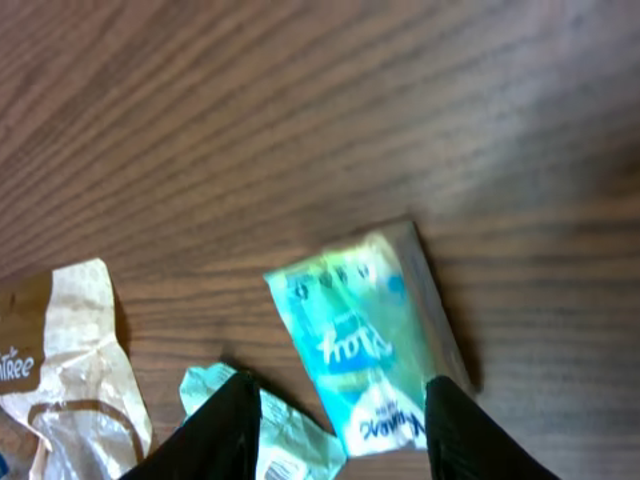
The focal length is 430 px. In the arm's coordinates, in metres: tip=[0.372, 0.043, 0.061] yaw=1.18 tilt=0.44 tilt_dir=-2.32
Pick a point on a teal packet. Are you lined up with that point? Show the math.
Teal packet: pixel (354, 295)
Where the gripper would land: (412, 312)
Error right in the picture ≈ -0.019 m
Error up in the picture ≈ 0.003 m
Picture right, in the arm's axes = (cos(yaw), sin(yaw)) = (cos(1.18), sin(1.18)) = (0.381, 0.925)
Picture up, in the arm's axes = (-sin(yaw), cos(yaw)) = (-0.925, 0.381)
Move = error right × picture right + error up × picture up = -0.019 × (0.381, 0.925) + 0.003 × (-0.925, 0.381) = (-0.010, -0.016) m
New position = tip + move = (0.372, 0.043) + (-0.010, -0.016) = (0.362, 0.027) m
Length of the move = √((-0.010)² + (-0.016)²) = 0.019 m
Lined up (within 0.02 m)? 0.019 < 0.02, so yes
